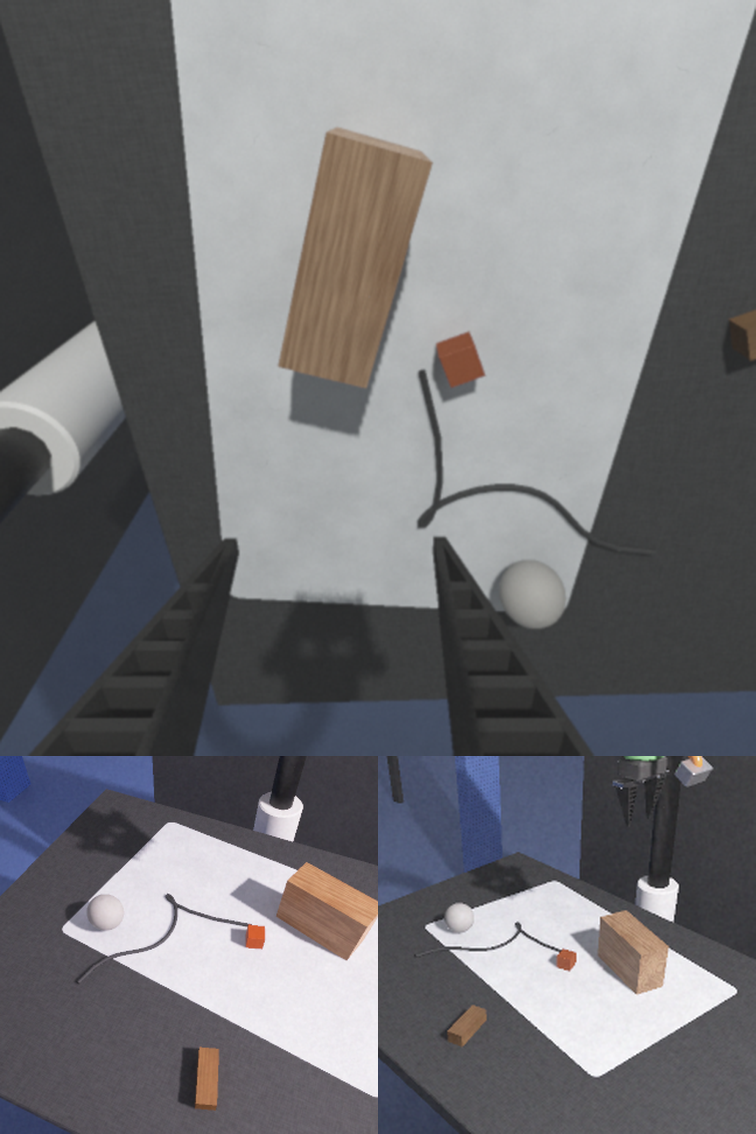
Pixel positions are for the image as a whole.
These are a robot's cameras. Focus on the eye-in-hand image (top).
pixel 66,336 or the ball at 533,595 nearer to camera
The ball at 533,595
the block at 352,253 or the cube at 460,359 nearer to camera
The block
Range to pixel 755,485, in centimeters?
Roughly 45.9 cm
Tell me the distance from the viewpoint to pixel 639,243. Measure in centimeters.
Roughly 36.5 cm
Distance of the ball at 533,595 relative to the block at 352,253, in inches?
Roughly 13.0 in
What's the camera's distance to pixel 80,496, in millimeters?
Roughly 764 mm
